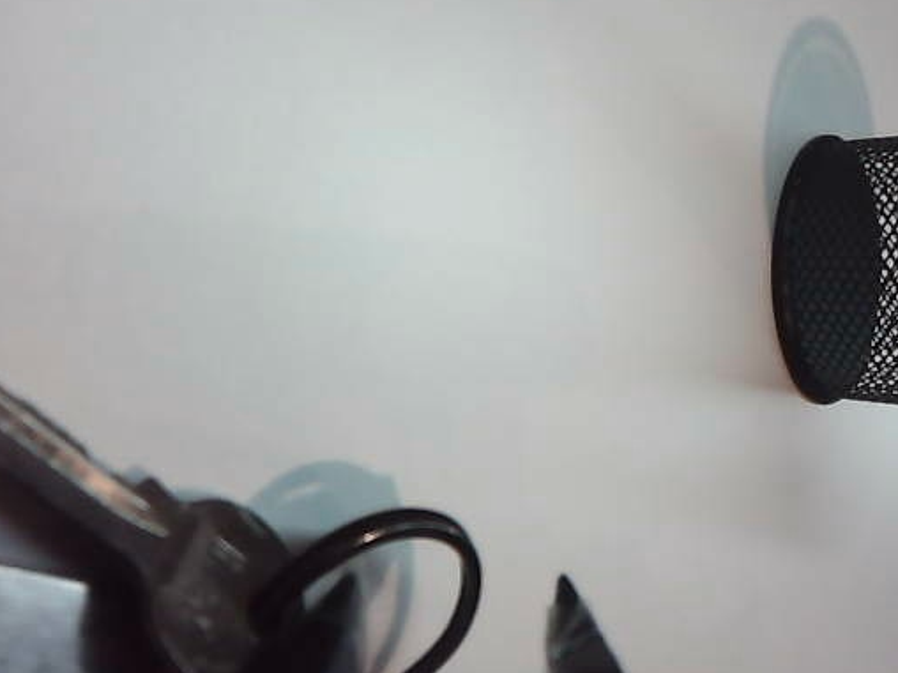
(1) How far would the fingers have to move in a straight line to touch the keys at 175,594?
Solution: 0.032 m
